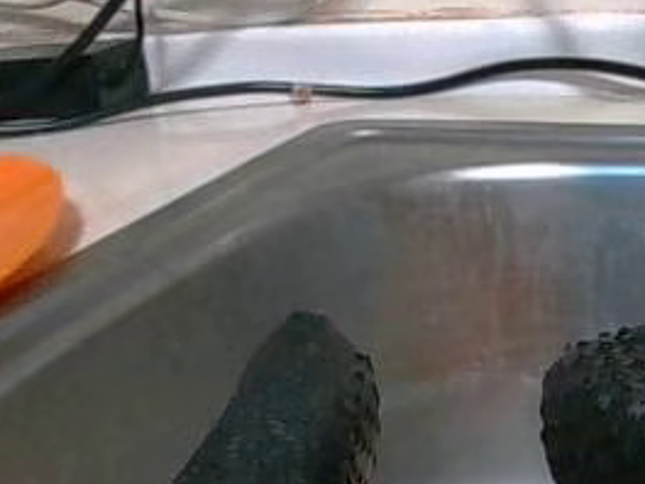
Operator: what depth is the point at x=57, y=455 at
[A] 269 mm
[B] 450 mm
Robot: A
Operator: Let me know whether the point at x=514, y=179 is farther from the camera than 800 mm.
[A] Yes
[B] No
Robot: B
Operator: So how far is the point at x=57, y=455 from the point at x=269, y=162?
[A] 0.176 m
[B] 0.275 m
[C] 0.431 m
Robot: A
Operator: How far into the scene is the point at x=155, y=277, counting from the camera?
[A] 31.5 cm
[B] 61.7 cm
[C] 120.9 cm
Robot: A
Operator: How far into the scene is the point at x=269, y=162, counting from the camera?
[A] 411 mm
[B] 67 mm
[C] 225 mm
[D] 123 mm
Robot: A
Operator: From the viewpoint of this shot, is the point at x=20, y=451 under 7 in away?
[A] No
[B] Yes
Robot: A
